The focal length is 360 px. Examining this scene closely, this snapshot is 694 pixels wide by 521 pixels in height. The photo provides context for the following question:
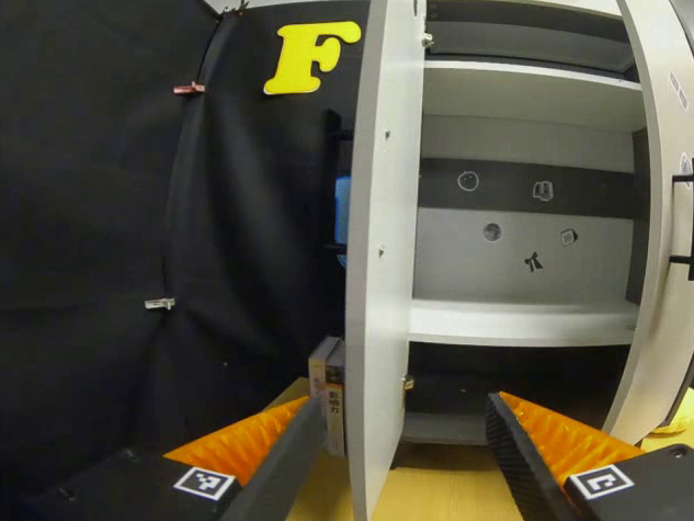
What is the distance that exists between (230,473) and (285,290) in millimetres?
911

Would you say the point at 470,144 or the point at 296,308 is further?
the point at 296,308

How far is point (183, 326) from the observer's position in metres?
0.959

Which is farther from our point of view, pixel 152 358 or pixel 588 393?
pixel 152 358

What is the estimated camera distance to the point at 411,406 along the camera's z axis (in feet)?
1.861

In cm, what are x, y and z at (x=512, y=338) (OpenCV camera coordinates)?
(22.1, 12.6, 43.0)

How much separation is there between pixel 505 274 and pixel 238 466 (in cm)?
70.4

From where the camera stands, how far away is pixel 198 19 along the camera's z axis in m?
0.858

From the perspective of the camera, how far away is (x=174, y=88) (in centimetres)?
87.4

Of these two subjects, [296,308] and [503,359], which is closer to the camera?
[503,359]

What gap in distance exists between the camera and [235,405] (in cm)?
100.1

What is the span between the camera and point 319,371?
51.4 cm

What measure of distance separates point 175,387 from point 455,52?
1279 mm

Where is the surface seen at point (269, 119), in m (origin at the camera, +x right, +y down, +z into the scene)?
(-0.247, -0.469, 0.953)

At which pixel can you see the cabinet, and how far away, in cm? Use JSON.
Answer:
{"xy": [521, 319], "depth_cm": 52.4}

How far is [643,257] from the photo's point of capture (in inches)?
21.37

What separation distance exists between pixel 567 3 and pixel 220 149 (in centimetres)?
95.6

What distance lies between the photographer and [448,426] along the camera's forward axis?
49.7 cm
